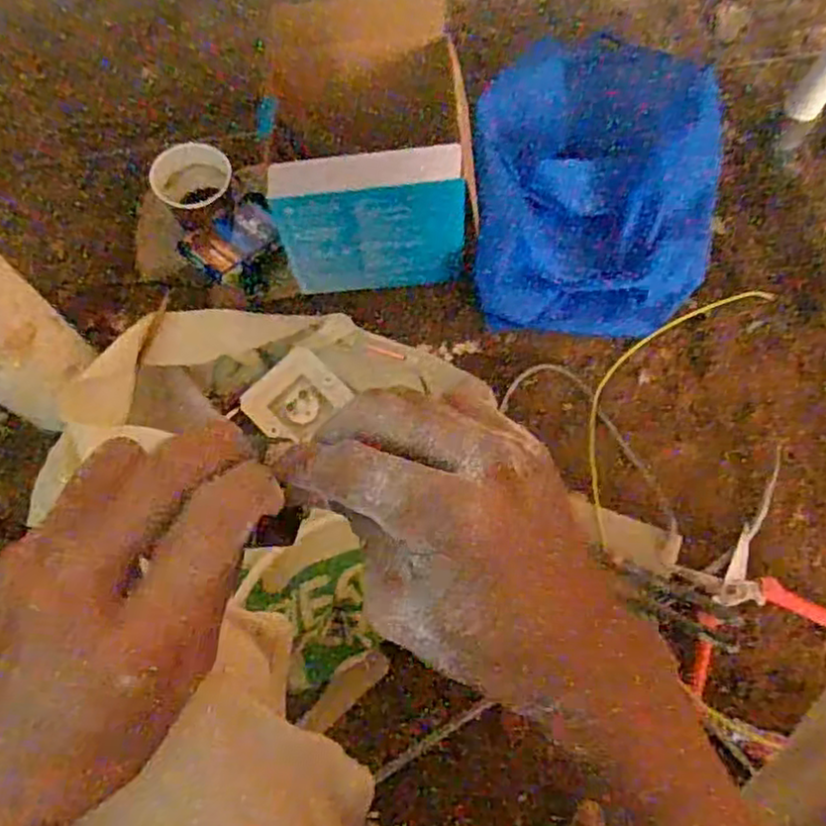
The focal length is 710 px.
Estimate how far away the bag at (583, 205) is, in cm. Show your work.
Edge pixels: (597, 35), (597, 336)
Real size ≈ 31.8 cm
Apparent size = 336 - 35 = 301 px
Depth = focal length * real size / apparent size = 710 * 31.8 / 301 = 75.0 cm
